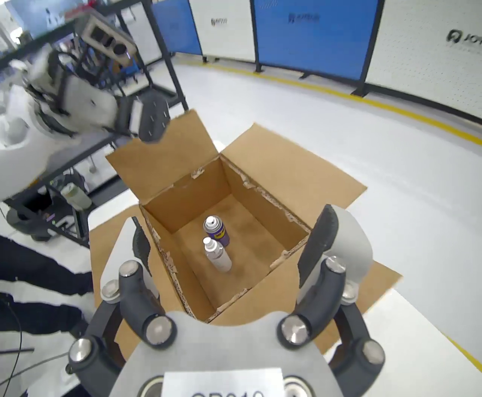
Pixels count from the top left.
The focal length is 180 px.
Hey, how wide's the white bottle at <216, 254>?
3.8 centimetres
